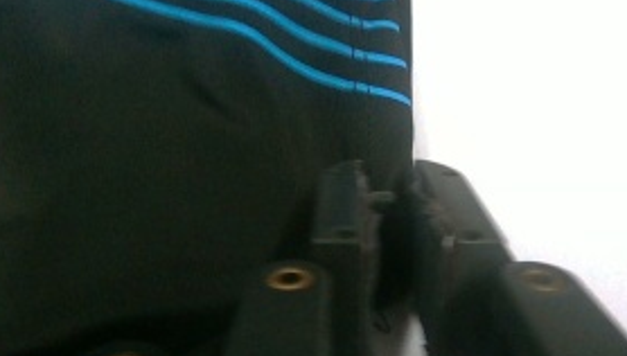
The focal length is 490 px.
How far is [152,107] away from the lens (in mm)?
112

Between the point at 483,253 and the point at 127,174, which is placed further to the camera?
the point at 127,174

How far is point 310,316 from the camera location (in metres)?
0.064

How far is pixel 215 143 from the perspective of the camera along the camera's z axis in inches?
4.28

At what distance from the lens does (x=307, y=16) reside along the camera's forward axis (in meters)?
0.121

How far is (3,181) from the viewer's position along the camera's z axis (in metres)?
0.105

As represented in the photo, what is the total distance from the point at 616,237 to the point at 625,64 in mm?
51

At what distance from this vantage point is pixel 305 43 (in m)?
0.119

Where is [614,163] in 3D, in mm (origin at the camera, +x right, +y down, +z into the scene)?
(77, -4, 121)

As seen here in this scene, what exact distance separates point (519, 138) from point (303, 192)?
0.060 metres

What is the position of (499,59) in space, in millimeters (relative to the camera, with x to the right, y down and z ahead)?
(51, -32, 132)

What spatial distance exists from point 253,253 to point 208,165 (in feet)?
0.071

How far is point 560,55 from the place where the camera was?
0.435 ft

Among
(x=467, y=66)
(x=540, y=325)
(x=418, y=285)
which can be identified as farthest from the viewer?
(x=467, y=66)

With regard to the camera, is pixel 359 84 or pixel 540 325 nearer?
pixel 540 325

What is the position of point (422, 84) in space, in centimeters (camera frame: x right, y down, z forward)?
(2.8, -2.4, 12.2)

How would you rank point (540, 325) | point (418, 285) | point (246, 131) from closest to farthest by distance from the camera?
point (540, 325), point (418, 285), point (246, 131)

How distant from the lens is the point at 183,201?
0.340 feet

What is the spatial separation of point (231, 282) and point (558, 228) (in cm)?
7.8

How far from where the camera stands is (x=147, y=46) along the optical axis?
0.119 meters

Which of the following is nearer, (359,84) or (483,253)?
(483,253)

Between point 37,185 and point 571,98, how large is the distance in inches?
5.15
